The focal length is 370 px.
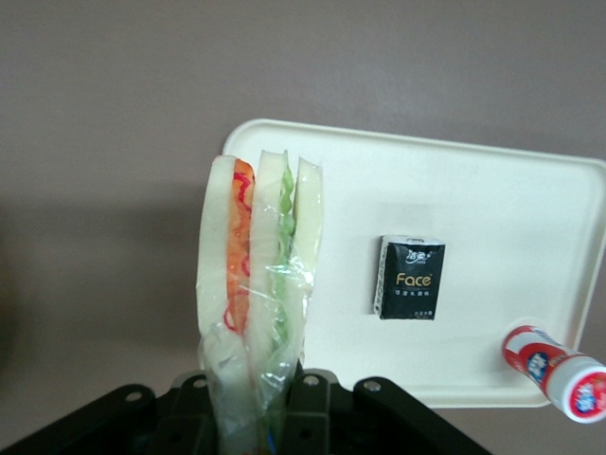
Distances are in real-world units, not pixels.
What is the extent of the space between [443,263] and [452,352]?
9.8 cm

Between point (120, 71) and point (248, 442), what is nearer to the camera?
point (248, 442)

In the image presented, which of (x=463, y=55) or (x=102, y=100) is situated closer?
(x=102, y=100)

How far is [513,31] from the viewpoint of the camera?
12.85 inches

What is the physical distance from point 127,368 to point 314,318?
0.182 meters

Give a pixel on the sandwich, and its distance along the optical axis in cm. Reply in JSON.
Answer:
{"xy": [256, 274], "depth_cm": 14.7}

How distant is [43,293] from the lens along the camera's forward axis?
1.045ft

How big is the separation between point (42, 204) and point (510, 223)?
0.428 m

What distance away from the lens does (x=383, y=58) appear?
317 mm

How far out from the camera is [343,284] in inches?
13.87

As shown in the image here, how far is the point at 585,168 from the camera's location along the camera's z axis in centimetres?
36.1

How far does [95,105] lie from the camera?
0.295m

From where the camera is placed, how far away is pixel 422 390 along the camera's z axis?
1.269ft

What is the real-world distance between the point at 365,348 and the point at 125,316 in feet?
0.757

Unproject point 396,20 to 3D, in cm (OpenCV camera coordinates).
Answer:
(7.8, -18.1, 31.2)

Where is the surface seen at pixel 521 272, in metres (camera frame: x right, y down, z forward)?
(0.222, 0.041, 0.375)

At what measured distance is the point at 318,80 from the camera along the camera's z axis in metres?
0.313
